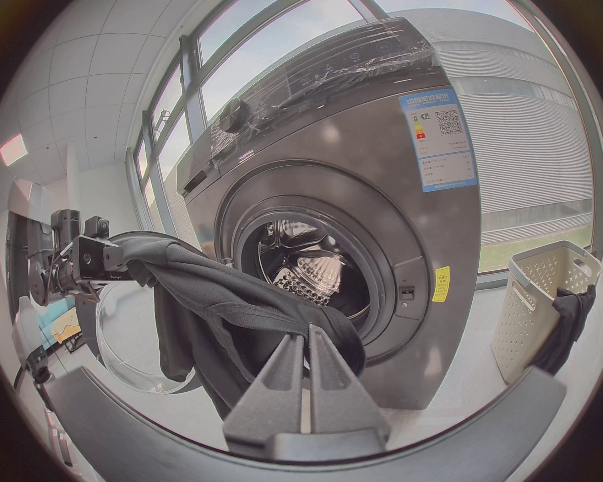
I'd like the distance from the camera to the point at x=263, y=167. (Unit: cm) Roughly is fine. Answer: 24cm.
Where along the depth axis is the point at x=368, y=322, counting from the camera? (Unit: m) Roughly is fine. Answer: 0.25m.
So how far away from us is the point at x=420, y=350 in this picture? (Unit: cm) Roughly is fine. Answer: 21cm.
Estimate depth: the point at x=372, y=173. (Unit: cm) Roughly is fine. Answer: 17cm.
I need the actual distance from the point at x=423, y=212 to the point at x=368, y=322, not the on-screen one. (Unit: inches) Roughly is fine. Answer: 8in.
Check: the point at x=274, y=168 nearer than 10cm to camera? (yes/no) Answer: No.
